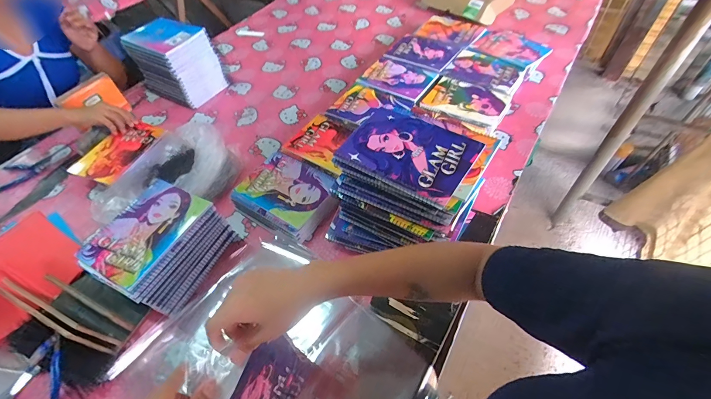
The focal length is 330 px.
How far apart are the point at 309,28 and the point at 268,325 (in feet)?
4.338

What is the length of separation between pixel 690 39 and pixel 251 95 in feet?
4.801

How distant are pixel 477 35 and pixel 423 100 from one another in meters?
0.458

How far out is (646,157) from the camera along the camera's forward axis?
1.951 metres

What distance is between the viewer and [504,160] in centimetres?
83.0

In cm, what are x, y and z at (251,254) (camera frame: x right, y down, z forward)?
(-22.0, 11.6, 69.9)

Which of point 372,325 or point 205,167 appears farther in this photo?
point 205,167

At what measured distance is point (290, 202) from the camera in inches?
28.54

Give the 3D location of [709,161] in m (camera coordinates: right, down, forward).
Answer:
(1.406, -0.152, 1.317)

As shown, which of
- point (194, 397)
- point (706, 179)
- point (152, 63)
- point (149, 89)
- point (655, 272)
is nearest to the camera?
point (655, 272)

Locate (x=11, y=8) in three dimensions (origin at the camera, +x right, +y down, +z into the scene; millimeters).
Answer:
(-970, -538, 934)

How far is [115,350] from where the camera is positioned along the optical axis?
58.1cm

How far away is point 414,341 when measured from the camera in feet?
1.885

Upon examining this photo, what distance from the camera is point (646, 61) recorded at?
6.123ft

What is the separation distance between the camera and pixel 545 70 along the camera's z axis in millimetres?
1095

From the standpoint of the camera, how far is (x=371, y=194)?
1.811ft

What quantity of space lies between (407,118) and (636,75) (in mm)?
2073

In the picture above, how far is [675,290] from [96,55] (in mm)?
1416

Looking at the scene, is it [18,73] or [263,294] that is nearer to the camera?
[263,294]

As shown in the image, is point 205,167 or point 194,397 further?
point 205,167

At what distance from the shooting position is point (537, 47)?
112.3cm

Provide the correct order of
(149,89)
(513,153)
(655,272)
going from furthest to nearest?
1. (149,89)
2. (513,153)
3. (655,272)

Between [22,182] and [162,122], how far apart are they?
394mm
